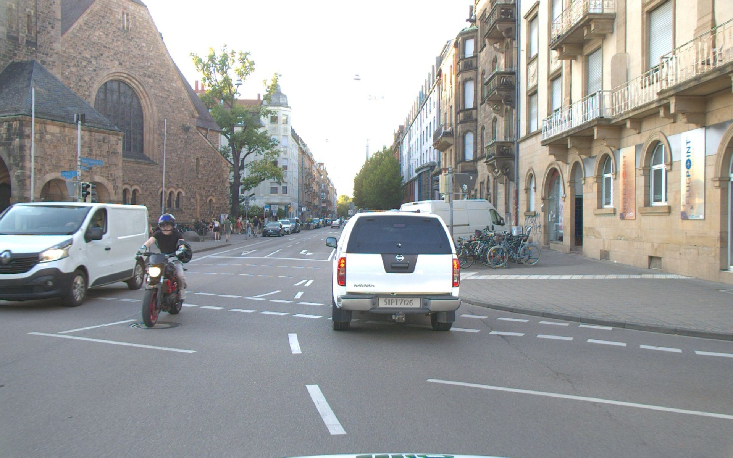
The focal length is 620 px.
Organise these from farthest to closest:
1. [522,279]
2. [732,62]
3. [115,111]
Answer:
[115,111] > [522,279] > [732,62]

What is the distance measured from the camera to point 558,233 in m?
28.9

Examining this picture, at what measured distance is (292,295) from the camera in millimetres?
13856

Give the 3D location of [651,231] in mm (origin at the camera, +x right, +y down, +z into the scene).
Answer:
(8306, 171, 18351)

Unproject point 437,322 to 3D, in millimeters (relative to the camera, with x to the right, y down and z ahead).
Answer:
(1015, 1436, 9586)

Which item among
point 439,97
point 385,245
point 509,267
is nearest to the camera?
point 385,245

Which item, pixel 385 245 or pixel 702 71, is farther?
pixel 702 71

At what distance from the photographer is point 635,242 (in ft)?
63.7

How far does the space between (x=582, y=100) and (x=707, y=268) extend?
7785 millimetres

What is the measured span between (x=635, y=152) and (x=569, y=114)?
3.94m

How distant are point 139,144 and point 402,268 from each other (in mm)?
48322

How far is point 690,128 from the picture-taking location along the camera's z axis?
53.1ft

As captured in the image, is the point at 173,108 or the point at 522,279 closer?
the point at 522,279

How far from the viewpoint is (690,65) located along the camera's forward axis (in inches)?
572

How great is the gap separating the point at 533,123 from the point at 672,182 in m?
14.6

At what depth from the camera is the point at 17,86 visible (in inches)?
1436

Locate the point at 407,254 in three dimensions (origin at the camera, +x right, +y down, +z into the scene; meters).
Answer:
(0.47, 0.38, 8.24)

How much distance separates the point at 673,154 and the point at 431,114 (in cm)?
5389

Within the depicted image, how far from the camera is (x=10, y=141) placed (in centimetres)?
3381

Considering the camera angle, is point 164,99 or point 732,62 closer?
point 732,62

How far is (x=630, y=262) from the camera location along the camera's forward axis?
1941 cm

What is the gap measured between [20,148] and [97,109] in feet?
49.8

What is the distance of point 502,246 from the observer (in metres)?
21.2
